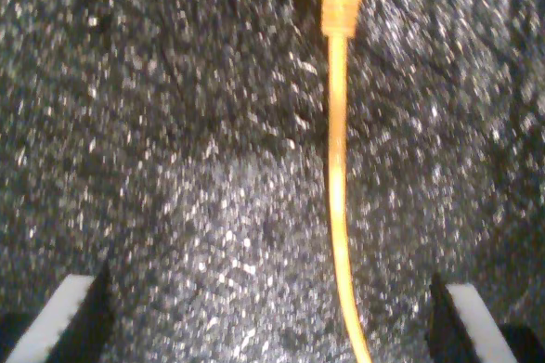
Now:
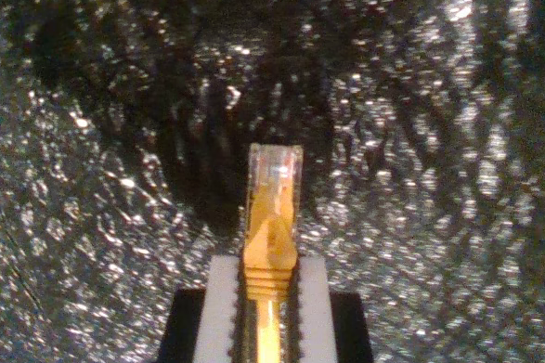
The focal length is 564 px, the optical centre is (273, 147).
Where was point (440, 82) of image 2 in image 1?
out of view
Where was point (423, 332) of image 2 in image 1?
[497, 134]
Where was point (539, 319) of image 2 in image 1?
out of view
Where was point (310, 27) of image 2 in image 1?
out of view
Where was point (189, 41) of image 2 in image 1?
out of view
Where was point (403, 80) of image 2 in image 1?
out of view
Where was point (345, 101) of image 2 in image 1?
out of view
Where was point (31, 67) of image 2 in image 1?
out of view
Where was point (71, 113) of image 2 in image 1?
out of view
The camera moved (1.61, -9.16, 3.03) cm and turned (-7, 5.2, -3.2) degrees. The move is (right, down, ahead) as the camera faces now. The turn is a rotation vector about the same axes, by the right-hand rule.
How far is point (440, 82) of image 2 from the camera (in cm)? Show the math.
In image 1: out of view, so can't triangulate
Estimated depth ≈ 14.1 cm
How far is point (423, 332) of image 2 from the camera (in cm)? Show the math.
In image 1: (497, 134)
Lens distortion: small
Without the rotation = (497, 134) rotated by (7, -5.2, 3.2) degrees = (444, 77)
Disparity in y = 77 − 332 = -255 px
Pixels from centre = 77 − 147 = -70 px
Depth = (focal length × move down − pixels from centre × move ahead) / disparity = (564 × (-9.16) − (-70) × 3.03) / (-255) = (-5166.24 − (-212.1)) / (-255) = -4954.14 / (-255) = 19.4 cm
